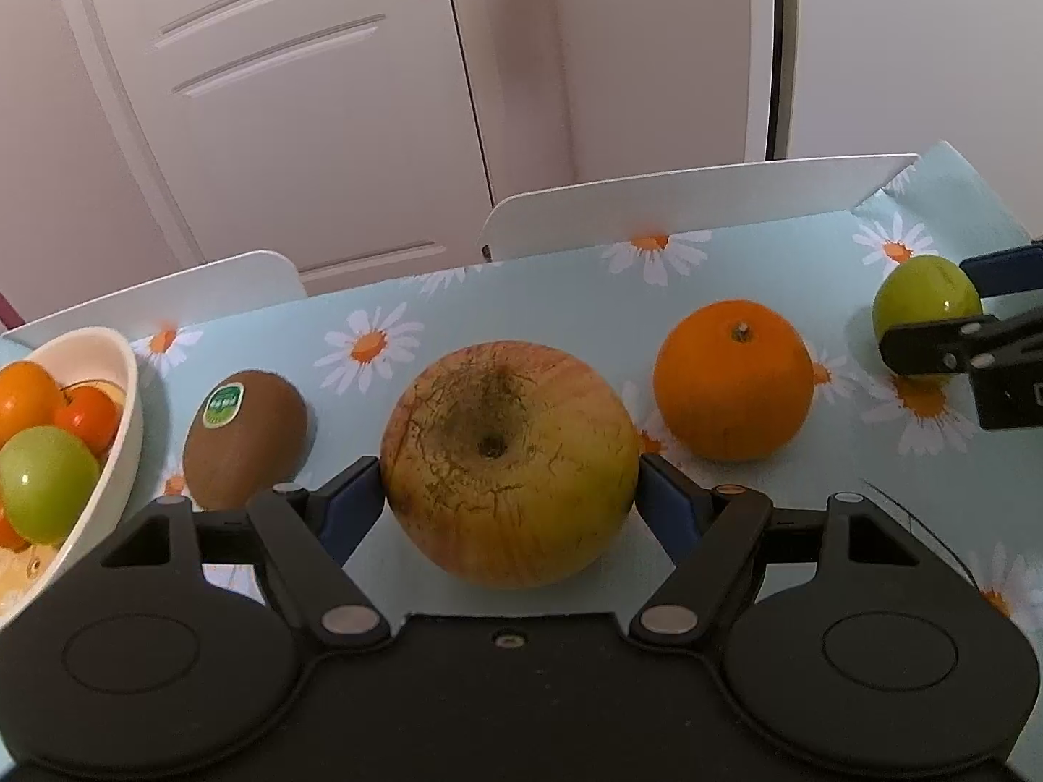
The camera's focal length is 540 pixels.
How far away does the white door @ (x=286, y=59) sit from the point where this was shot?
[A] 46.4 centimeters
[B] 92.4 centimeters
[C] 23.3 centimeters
B
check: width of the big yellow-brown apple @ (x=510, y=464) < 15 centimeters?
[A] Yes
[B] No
A
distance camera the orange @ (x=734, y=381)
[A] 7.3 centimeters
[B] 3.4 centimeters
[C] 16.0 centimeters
C
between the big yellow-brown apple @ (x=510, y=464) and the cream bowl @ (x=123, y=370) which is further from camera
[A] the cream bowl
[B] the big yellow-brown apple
A
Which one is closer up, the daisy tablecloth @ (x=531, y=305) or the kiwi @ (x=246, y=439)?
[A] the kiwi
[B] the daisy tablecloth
A
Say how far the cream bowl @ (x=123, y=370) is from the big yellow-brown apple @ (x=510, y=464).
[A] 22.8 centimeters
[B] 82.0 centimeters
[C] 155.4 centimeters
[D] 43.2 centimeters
A
